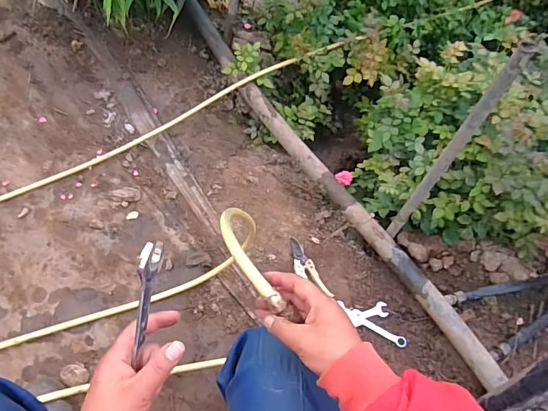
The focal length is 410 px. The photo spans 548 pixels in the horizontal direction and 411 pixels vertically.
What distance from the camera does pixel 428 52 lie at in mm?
1589

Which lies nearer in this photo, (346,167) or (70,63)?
(70,63)

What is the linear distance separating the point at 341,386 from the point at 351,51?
3.955 ft

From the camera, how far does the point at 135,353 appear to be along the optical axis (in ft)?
1.221

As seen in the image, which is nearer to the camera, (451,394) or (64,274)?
(451,394)

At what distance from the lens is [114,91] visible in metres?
1.278

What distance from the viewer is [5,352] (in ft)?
2.762

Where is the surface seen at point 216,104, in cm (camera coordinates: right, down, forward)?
(-18.6, -32.4, 132.0)

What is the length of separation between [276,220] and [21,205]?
0.674 metres

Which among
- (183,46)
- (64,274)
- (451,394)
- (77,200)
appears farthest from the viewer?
(183,46)

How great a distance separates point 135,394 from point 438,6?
66.79 inches

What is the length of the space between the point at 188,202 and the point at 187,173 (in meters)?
0.093

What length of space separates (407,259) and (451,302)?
5.45 inches

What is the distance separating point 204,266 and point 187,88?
61.0cm

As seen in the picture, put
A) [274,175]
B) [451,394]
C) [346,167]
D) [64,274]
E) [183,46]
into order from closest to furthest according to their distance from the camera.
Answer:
1. [451,394]
2. [64,274]
3. [274,175]
4. [183,46]
5. [346,167]

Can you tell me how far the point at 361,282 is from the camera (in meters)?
1.041

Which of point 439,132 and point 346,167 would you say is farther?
point 346,167

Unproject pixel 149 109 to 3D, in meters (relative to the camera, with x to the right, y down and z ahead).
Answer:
(-0.388, -0.297, 1.257)

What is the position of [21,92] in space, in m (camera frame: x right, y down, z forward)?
(-0.793, -0.356, 1.244)

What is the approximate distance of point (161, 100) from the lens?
128.3 centimetres

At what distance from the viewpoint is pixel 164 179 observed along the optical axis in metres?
1.145

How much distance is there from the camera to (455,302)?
1.001 metres

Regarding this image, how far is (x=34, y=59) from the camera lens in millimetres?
1323
